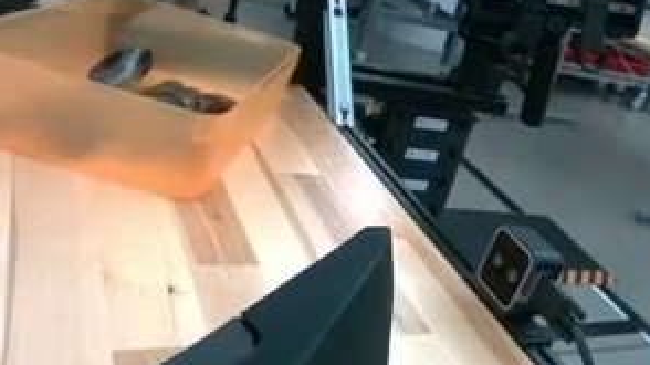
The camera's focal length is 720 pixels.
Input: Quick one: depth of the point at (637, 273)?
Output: approximately 2.677 meters
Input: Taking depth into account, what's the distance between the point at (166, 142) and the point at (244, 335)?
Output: approximately 0.442 meters
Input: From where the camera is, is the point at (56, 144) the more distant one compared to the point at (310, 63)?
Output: no
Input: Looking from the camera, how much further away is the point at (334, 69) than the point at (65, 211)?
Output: approximately 0.296 meters
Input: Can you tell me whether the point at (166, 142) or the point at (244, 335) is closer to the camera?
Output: the point at (244, 335)
